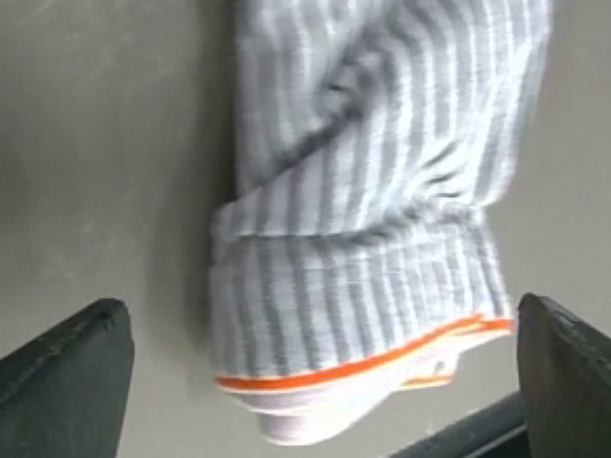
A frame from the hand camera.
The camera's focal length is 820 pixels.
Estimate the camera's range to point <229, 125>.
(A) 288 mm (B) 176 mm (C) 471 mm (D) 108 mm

B

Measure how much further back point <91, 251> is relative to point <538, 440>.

32 mm.

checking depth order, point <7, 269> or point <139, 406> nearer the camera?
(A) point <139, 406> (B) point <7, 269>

B

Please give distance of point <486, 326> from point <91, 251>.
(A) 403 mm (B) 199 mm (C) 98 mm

C

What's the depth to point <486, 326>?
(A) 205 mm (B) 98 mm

A

